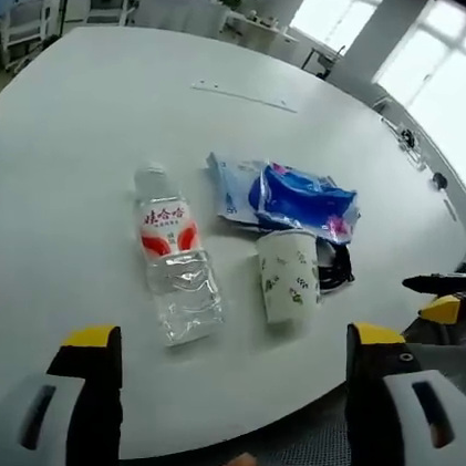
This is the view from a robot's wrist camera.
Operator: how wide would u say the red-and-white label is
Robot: 4.6 centimetres
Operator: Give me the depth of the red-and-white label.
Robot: 17.7 centimetres
